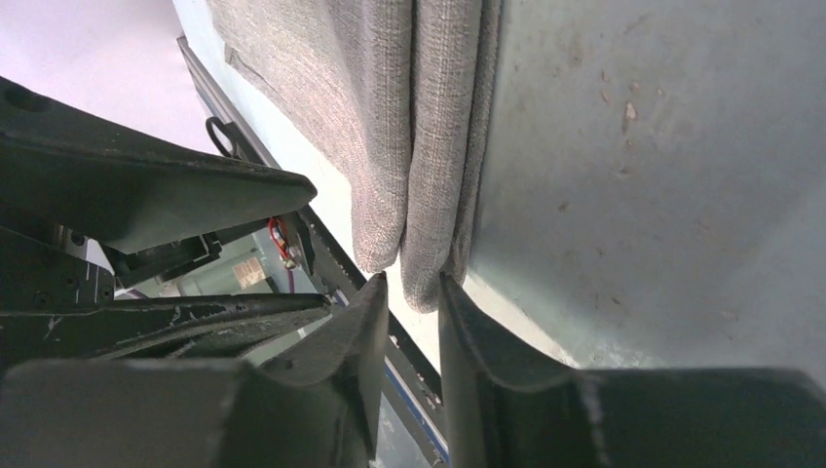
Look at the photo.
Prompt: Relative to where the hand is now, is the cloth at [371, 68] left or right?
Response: left

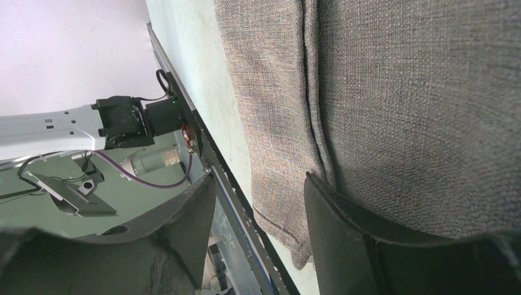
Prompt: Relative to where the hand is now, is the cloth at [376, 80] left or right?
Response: right

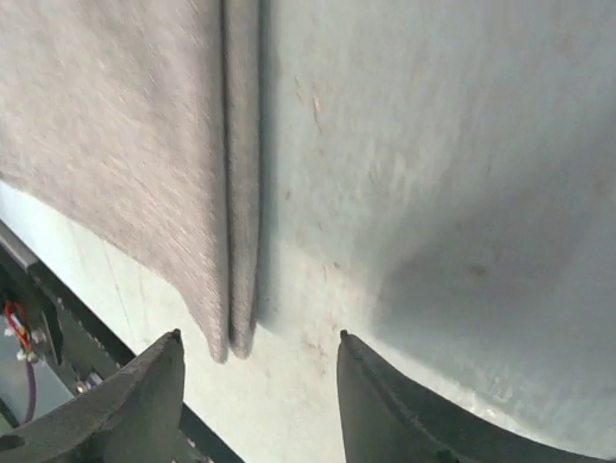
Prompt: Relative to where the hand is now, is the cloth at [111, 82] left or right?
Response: left

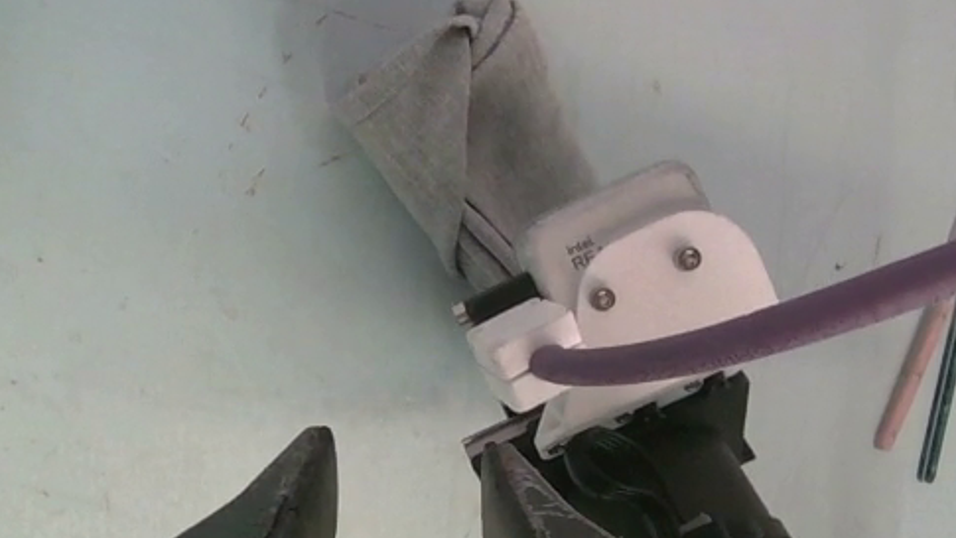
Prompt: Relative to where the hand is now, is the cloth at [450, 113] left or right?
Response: right

